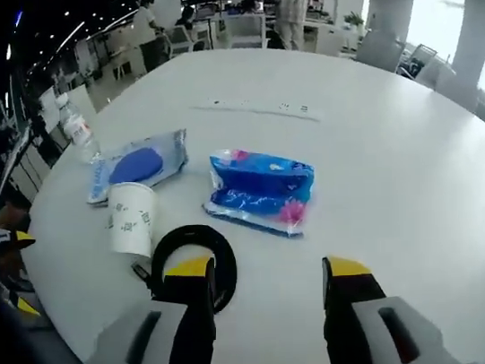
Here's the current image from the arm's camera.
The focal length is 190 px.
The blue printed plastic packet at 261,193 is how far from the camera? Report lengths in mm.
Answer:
I'd estimate 230 millimetres.
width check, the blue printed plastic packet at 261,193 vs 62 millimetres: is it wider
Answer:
Yes.
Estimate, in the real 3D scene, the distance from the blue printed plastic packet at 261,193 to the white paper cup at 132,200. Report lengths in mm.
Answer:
They're about 155 millimetres apart.
